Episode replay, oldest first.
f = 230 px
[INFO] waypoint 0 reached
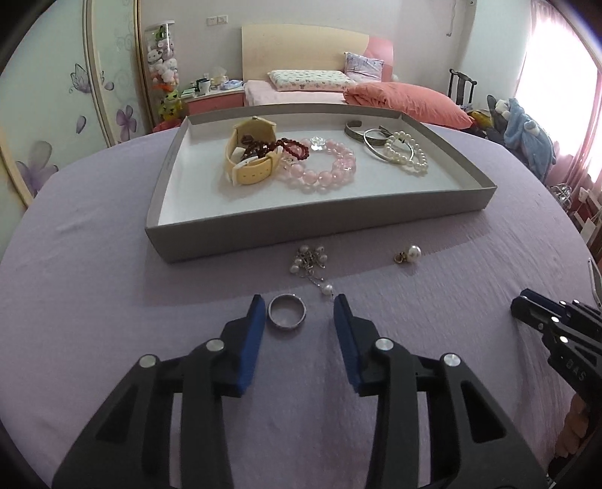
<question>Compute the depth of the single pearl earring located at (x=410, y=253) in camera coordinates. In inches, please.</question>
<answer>5.9 inches</answer>
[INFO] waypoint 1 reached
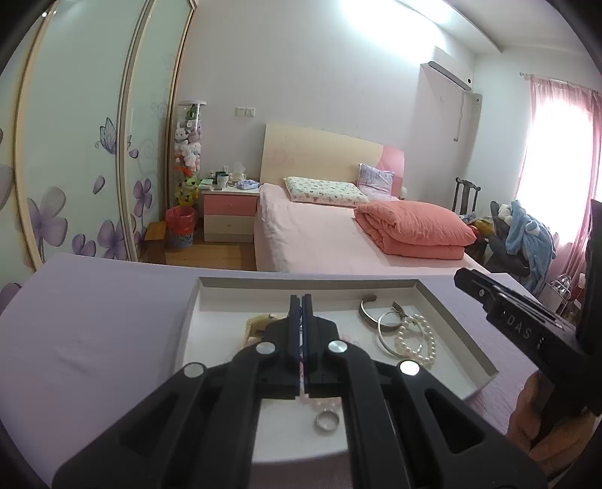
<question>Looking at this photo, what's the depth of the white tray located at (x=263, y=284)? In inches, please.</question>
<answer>11.1 inches</answer>
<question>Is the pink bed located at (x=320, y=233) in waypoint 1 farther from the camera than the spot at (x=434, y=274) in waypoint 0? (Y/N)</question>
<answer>Y</answer>
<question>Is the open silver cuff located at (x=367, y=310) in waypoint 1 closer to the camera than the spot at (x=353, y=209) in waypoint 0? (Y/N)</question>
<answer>N</answer>
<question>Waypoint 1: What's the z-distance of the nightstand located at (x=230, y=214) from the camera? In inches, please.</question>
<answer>70.8 inches</answer>
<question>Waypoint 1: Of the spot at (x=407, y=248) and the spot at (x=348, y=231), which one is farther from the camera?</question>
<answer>the spot at (x=348, y=231)</answer>
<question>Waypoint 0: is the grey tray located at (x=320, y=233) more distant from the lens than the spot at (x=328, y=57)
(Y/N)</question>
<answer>N</answer>
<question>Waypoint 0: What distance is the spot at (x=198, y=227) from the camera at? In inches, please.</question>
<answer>4.9 inches</answer>
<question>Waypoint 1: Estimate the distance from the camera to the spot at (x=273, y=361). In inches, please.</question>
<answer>3.0 inches</answer>
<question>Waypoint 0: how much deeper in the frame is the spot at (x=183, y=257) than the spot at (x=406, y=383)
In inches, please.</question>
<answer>3.3 inches</answer>
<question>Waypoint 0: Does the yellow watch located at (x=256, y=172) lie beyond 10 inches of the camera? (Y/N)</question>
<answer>N</answer>
